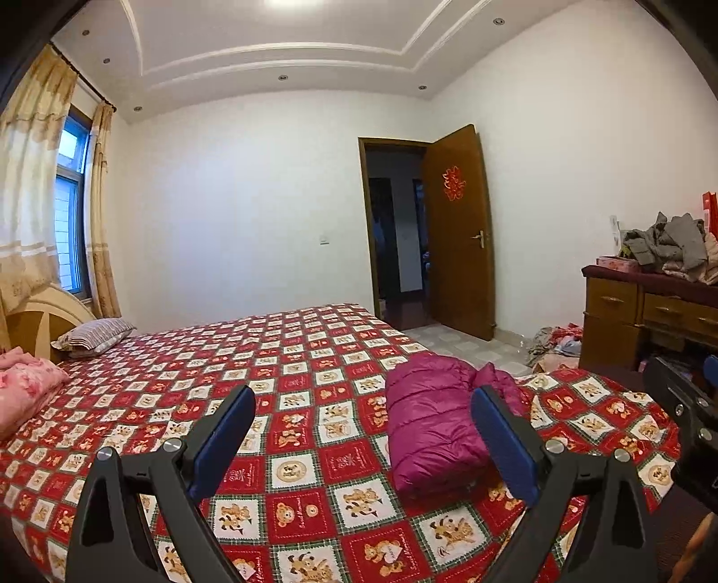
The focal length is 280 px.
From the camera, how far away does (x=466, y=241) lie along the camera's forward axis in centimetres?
249.5

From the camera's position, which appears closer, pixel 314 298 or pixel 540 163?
pixel 540 163

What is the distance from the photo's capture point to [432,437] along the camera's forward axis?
1.178ft

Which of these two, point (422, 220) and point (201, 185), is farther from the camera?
point (422, 220)

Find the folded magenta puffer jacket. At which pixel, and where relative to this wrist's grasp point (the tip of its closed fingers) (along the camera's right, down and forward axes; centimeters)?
(430, 425), offset (10.3, 14.1, 25.2)

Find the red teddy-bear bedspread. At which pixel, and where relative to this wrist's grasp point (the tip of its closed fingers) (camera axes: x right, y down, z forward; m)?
(313, 358), offset (-0.159, 0.129, 0.760)

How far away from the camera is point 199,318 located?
7.385ft

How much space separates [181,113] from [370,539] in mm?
3344

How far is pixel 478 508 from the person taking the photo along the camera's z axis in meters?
0.287

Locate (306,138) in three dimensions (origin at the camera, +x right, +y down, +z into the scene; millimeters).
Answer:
(-550, -1693, 2325)

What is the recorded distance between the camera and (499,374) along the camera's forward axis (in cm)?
50.7

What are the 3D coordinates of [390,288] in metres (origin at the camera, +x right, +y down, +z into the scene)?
(0.468, -0.347, 4.626)

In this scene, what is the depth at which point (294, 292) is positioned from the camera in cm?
254.2

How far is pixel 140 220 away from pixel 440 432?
9.372ft

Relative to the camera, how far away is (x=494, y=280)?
2.354m

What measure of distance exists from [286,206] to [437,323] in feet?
7.058

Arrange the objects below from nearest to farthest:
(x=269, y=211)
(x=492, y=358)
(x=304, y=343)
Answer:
(x=304, y=343), (x=492, y=358), (x=269, y=211)

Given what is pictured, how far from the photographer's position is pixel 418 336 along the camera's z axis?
2857mm

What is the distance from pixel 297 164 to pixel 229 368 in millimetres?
2205

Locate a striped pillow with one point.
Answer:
[94,334]
